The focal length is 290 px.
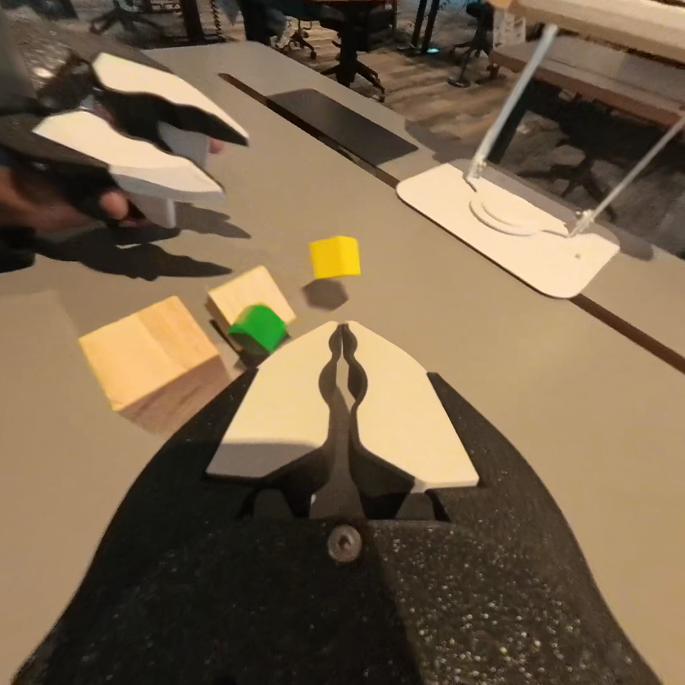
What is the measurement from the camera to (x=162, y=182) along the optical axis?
0.165 m

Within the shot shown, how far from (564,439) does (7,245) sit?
0.448 metres

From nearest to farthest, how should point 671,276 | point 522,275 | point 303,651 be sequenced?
point 303,651 < point 522,275 < point 671,276

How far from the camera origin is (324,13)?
183.9 centimetres

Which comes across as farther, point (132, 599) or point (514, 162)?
point (514, 162)

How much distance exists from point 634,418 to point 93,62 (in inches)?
16.80

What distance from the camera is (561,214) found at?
1.138 feet

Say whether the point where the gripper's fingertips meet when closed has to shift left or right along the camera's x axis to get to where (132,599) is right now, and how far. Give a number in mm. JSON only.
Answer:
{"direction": "left", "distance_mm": 30}

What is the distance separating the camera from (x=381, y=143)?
414 millimetres

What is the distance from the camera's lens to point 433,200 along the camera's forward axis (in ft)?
1.106

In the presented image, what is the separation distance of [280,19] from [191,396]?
3.975m

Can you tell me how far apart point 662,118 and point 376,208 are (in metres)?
1.316

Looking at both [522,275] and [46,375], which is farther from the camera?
[522,275]

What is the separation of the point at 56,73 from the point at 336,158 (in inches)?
11.08

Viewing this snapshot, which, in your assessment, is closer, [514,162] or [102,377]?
[102,377]

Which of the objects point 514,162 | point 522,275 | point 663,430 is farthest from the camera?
point 514,162

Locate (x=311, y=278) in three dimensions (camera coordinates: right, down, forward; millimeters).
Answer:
(-27, -57, 257)

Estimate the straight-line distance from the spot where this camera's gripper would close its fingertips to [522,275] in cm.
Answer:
22.8

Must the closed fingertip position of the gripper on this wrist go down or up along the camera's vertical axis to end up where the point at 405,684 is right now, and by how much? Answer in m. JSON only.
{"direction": "down", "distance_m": 0.053}

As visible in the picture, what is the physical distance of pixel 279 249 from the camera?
272mm

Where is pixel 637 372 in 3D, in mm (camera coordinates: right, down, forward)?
(238, 24, 232)

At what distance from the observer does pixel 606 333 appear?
0.253 meters

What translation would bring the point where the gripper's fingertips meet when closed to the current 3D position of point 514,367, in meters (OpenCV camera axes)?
(0.135, 0.030, 0.081)

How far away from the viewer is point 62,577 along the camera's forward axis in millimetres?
134

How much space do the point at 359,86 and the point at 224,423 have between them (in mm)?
3733

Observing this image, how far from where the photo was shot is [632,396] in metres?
0.219

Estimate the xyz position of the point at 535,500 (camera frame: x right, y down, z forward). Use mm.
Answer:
(39, 32, 59)
